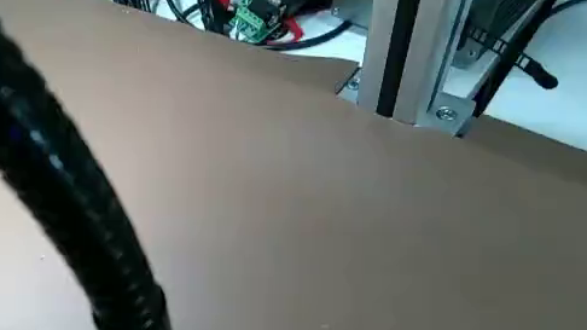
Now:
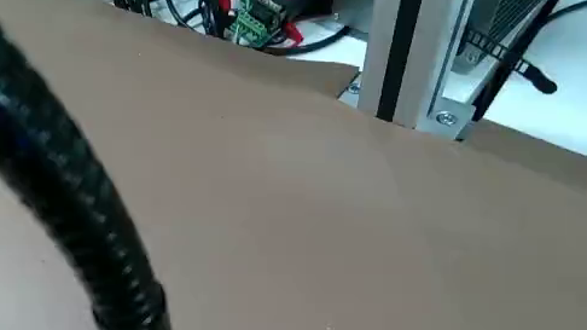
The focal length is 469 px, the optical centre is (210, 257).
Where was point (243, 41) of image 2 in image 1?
[242, 36]
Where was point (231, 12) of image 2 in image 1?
[230, 7]
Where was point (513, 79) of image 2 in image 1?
[514, 74]
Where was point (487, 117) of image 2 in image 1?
[487, 113]
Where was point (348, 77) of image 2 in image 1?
[347, 73]
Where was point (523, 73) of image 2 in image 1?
[524, 67]
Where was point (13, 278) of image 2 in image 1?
[11, 277]
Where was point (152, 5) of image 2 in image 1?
[151, 0]
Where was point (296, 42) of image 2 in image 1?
[295, 37]
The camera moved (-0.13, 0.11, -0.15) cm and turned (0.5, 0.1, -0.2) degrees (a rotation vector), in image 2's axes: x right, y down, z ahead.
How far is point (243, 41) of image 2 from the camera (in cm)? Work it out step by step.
In image 1: (242, 36)
Lens distortion: small
Without the rotation = (242, 36) rotated by (-0.5, -0.1, 0.2) degrees = (242, 41)
Disparity in x = 242 - 243 = -1 px, too small to triangulate
Estimated depth ≈ 37.5 cm
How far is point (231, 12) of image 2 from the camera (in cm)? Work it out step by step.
In image 1: (230, 7)
Lens distortion: small
Without the rotation = (230, 7) rotated by (-0.5, -0.1, 0.2) degrees = (230, 12)
Disparity in x = 230 - 231 = -1 px, too small to triangulate
Estimated depth ≈ 39.1 cm
